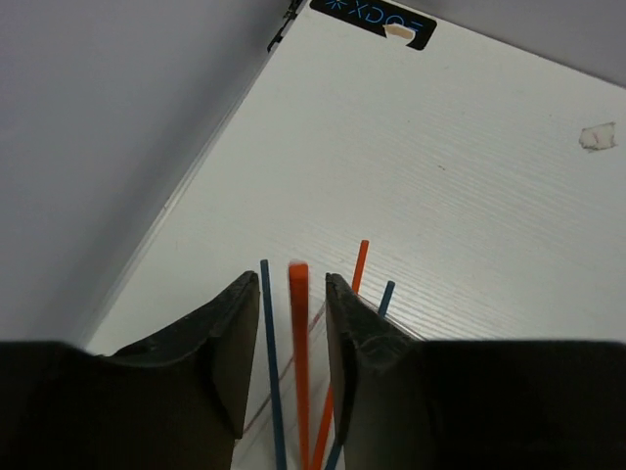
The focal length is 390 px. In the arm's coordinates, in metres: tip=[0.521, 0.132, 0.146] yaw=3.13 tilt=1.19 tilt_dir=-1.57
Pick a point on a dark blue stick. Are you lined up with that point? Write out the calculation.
Dark blue stick: at (272, 362)
Spot straight below the gripper: (305, 317)
Offset right in the image ≈ -0.023 m
Offset up in the image ≈ -0.030 m
Image right, in the arm's axes = (cos(yaw), sin(yaw)) = (cos(3.13), sin(3.13)) = (-1.000, 0.012)
Image up, in the arm's axes = (-sin(yaw), cos(yaw)) = (-0.012, -1.000)
Move = offset right * image right + offset up * image up = -0.023 * (-1.000, 0.012) + (-0.030) * (-0.012, -1.000) = (0.023, 0.030) m
Goal = tip + move = (0.521, 0.132) + (0.023, 0.030) = (0.544, 0.162) m
Length of the move = sqrt(0.023^2 + 0.030^2) = 0.038 m
Lined up (within 0.02 m)? 0.038 >= 0.02, so no
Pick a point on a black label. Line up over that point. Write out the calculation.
Black label: at (375, 17)
Spot straight below the gripper: (305, 317)
Offset right in the image ≈ 0.062 m
Offset up in the image ≈ 0.258 m
Image right, in the arm's axes = (cos(yaw), sin(yaw)) = (cos(3.13), sin(3.13)) = (-1.000, 0.012)
Image up, in the arm's axes = (-sin(yaw), cos(yaw)) = (-0.012, -1.000)
Move = offset right * image right + offset up * image up = 0.062 * (-1.000, 0.012) + 0.258 * (-0.012, -1.000) = (-0.065, -0.257) m
Goal = tip + move = (0.521, 0.132) + (-0.065, -0.257) = (0.456, -0.125) m
Length of the move = sqrt((-0.065)^2 + (-0.257)^2) = 0.265 m
Lined up to begin with (within 0.02 m)? 0.265 >= 0.02, so no
